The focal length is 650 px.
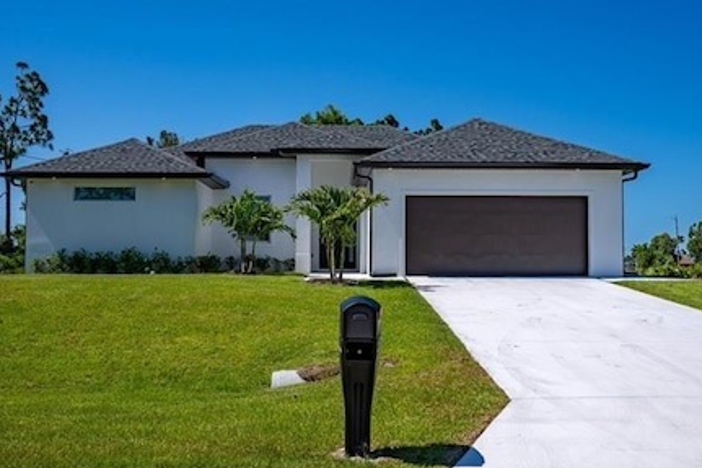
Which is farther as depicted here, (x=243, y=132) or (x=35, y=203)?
(x=243, y=132)

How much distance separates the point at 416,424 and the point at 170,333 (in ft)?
20.0

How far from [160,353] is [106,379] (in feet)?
3.64

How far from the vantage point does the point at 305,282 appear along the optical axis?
1605cm

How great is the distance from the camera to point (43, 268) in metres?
20.4

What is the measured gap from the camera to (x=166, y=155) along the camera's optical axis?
22337mm

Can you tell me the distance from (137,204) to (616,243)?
14.7 metres

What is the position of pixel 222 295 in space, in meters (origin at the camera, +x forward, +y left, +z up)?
(13.61, 2.70, -1.30)

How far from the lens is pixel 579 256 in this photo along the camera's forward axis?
61.7 feet

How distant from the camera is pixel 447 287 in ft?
52.0

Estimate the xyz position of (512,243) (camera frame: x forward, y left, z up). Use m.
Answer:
(18.73, -4.65, -0.28)

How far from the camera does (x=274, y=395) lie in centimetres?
755

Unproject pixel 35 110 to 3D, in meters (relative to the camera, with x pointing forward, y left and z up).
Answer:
(38.82, 18.89, 7.40)

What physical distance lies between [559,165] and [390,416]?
45.3ft

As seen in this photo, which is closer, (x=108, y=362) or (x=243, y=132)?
(x=108, y=362)

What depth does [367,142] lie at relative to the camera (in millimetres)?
22543

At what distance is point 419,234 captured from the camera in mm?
18655

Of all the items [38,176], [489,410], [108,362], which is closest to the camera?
[489,410]

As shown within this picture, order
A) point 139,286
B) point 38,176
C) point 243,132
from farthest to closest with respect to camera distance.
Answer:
point 243,132
point 38,176
point 139,286

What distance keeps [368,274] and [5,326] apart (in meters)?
9.79

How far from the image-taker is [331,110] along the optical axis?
38745 millimetres

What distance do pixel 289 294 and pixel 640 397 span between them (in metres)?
8.21

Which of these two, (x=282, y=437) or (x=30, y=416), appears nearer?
(x=282, y=437)
